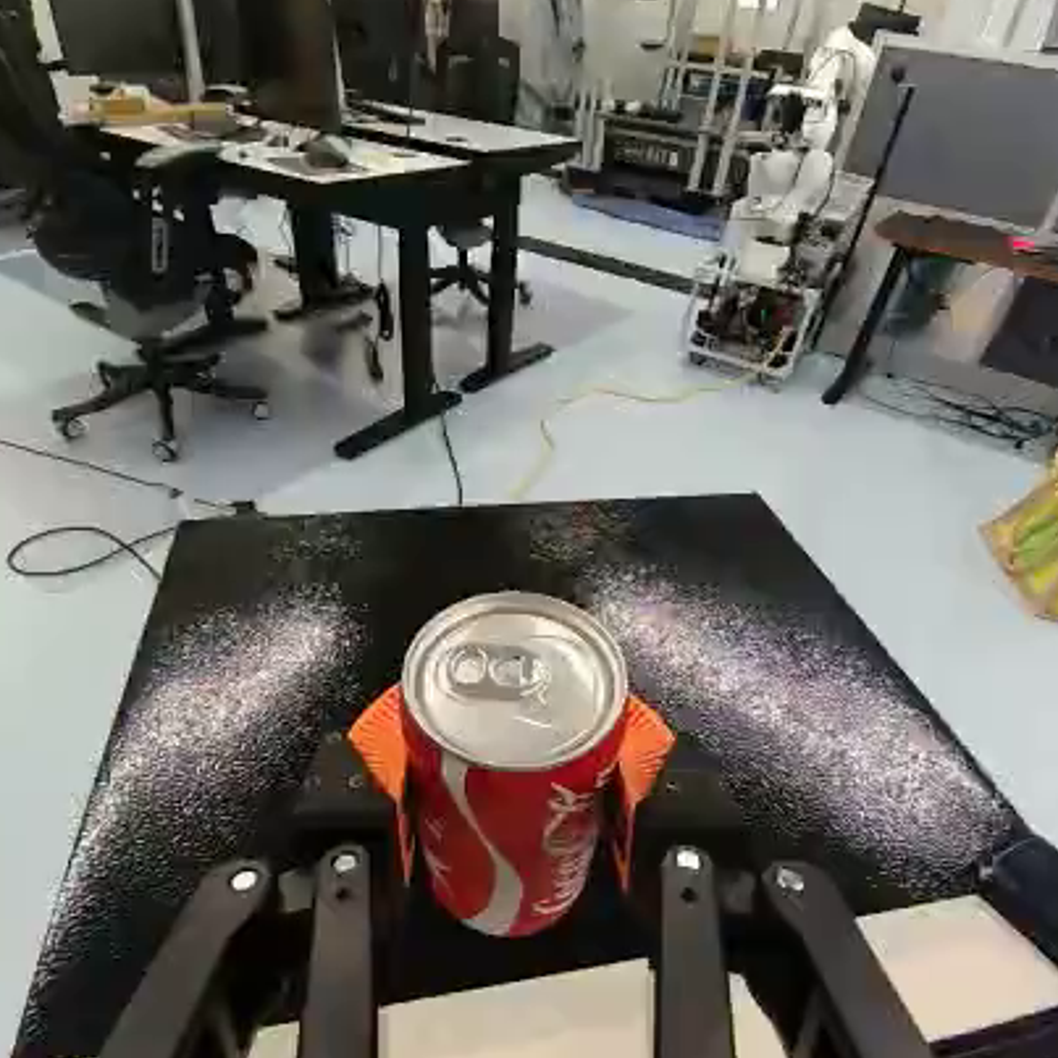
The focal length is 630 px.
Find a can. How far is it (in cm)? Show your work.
Position in the image: (515, 681)
Edge pixels: (410, 765), (615, 765)
Size in the image = 615 - 410 = 205 px
True size ≈ 4.9 cm
Distance from the camera = focal length × true size / size in the image = 630 × 4.9 / 205 = 15.1 cm
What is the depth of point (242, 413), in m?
2.208
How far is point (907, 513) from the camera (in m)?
2.101
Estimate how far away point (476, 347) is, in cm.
276.7
